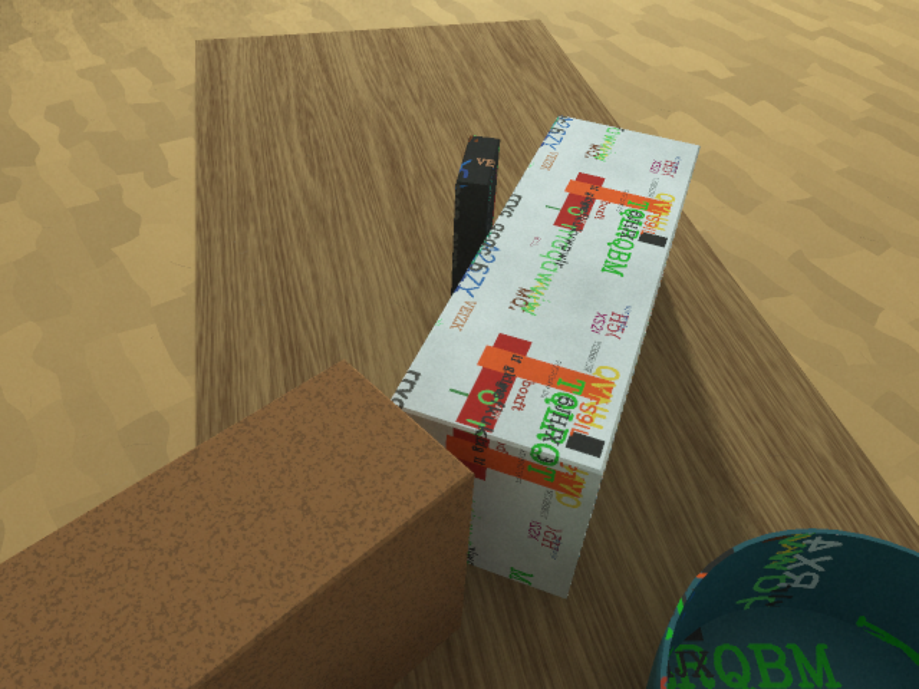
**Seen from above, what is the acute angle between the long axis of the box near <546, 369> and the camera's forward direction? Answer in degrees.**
19

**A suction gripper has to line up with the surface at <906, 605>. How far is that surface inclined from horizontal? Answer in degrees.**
86

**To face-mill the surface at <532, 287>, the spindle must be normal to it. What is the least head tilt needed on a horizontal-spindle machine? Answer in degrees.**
90

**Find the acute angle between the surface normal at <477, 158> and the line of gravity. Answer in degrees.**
0

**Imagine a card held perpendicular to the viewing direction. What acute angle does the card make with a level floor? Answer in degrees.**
45

